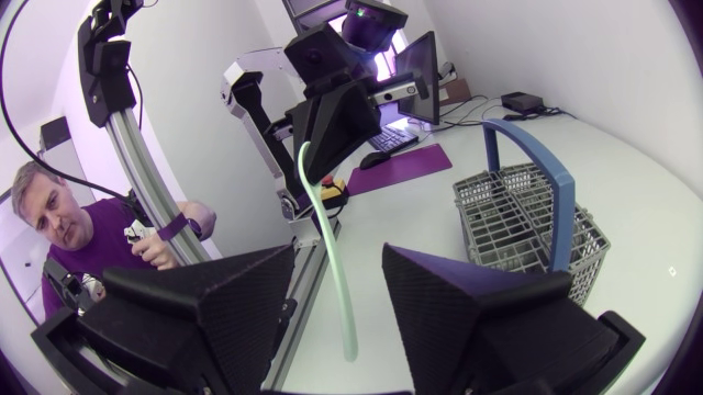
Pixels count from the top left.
Operator: Does point (402, 212) or point (134, 167) sit farther from the camera? Tell me briefly.
Robot: Point (402, 212).
Operator: Does point (534, 263) or point (254, 383) sit farther from the camera? Tell me briefly.
Robot: Point (534, 263).
Operator: Does point (376, 275) or point (519, 63) sit farther from the camera? Tell me briefly.
Robot: Point (519, 63).
Operator: Say the depth of point (523, 340). A rough figure will do. Tell me briefly.
Robot: 0.03 m or so.
Operator: Point (376, 275) is how far from point (534, 263)? A rough figure will do. Tell me briefly.
Robot: 0.29 m
